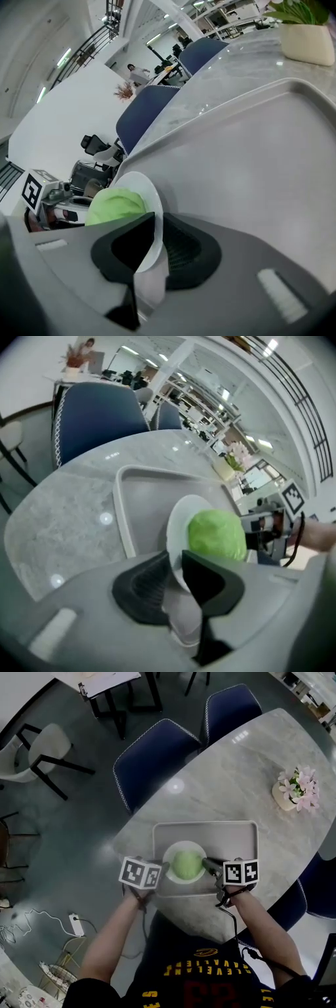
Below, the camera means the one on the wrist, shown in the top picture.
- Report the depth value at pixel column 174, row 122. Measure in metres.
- Around 0.233 m.
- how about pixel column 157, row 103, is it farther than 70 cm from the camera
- no
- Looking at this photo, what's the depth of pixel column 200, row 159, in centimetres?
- 12.9 cm or so.
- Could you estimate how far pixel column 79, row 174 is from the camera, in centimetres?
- The depth is 194.1 cm.
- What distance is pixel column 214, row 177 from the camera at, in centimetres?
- Roughly 10.7 cm.
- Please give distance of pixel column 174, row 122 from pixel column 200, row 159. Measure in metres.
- It comes to 0.146 m.
